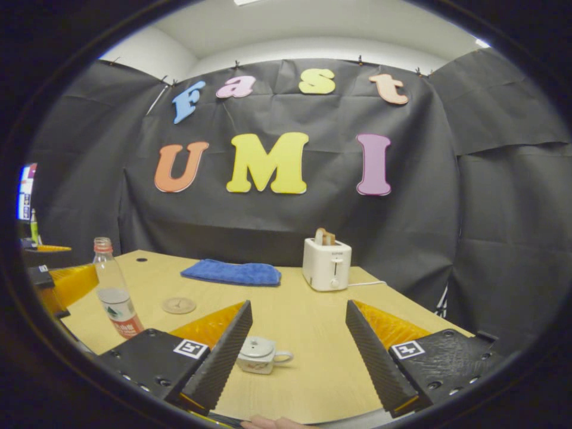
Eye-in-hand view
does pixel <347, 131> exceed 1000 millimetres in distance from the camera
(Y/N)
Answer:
N
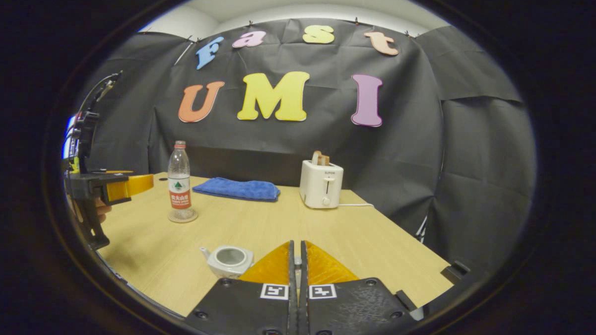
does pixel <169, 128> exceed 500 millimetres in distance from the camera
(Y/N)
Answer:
Y
